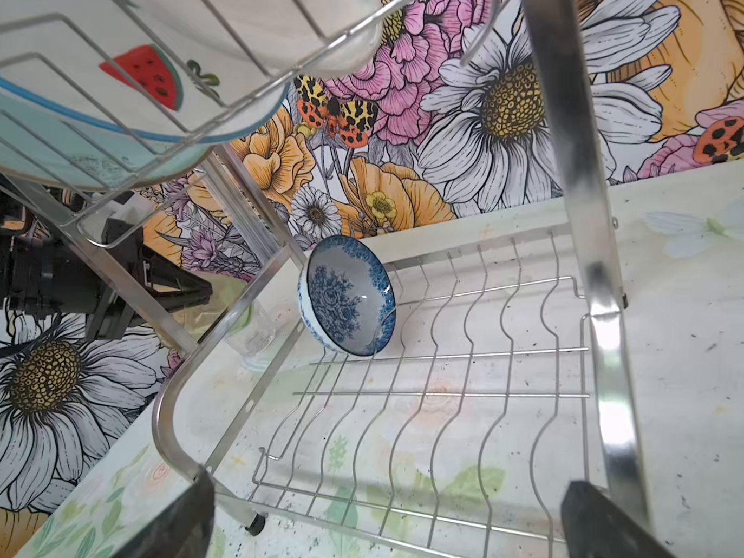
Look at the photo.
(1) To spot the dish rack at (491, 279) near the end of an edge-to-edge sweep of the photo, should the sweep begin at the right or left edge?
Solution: left
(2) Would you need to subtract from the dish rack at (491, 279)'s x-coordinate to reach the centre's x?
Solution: yes
